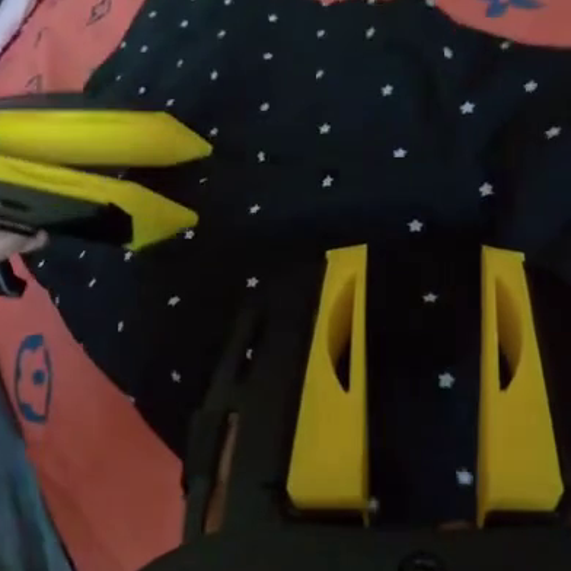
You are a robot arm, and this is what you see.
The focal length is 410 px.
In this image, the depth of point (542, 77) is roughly 158 millimetres.
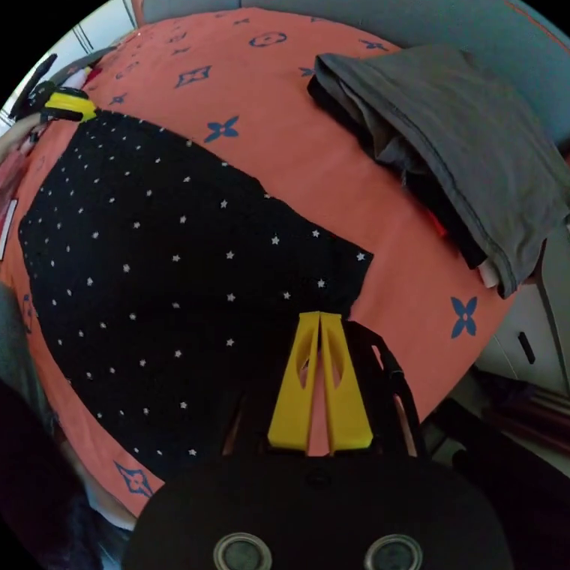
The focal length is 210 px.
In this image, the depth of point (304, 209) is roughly 193 millimetres.
